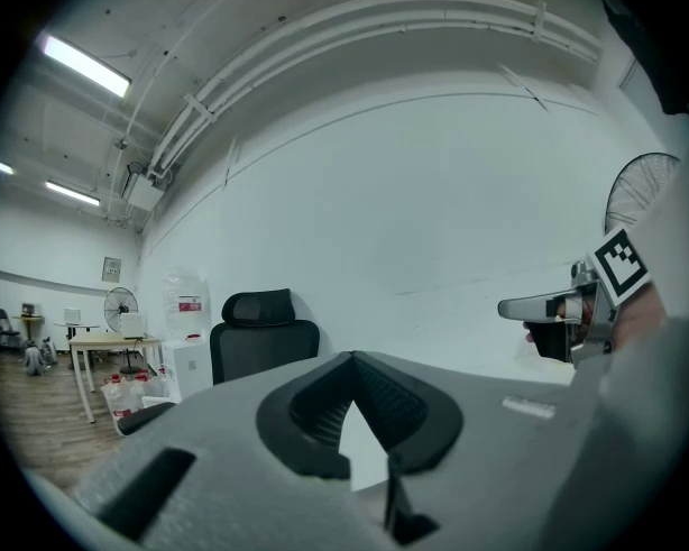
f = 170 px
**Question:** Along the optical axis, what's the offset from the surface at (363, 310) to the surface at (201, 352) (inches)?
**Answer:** 8.0 inches.

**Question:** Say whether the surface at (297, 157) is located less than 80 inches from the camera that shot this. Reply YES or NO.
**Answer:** YES.

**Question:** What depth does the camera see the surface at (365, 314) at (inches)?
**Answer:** 25.4 inches.

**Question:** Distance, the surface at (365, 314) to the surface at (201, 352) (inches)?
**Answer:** 43.0 inches.

